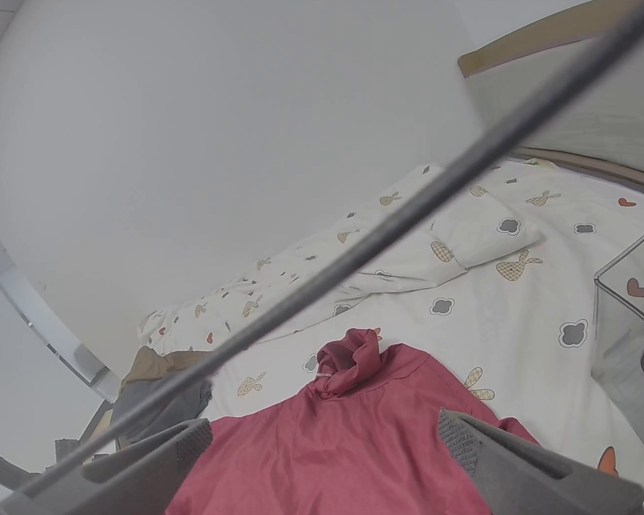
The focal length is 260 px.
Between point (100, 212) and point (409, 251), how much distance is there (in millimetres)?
1484

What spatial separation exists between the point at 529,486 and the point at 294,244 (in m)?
1.085

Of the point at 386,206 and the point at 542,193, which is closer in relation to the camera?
the point at 542,193

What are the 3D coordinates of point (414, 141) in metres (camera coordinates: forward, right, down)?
(0.982, 0.374, -0.481)

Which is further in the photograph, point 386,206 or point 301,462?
point 386,206

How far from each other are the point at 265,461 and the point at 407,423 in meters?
0.238

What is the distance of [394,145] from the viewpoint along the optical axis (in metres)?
0.985

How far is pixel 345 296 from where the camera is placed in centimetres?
60.0

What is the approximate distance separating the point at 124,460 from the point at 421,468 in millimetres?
303

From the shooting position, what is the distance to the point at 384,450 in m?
0.257

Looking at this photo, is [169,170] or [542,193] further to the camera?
[169,170]

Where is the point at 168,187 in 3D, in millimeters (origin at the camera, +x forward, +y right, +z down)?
(1048, -687, -330)

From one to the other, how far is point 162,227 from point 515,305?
1347mm

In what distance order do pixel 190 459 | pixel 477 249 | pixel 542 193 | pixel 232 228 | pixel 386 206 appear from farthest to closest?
1. pixel 232 228
2. pixel 386 206
3. pixel 542 193
4. pixel 477 249
5. pixel 190 459

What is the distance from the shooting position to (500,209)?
46.3cm

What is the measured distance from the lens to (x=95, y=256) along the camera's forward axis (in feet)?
3.957

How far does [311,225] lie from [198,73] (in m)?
0.791

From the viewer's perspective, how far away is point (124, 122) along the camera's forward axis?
0.921 m

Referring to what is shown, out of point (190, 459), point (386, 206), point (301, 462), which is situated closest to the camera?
point (190, 459)

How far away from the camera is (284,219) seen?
3.591 feet

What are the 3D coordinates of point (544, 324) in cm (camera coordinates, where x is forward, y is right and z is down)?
(27.9, 31.5, 8.4)

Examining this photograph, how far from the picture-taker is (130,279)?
125.5cm

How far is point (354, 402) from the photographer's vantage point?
1.137 feet
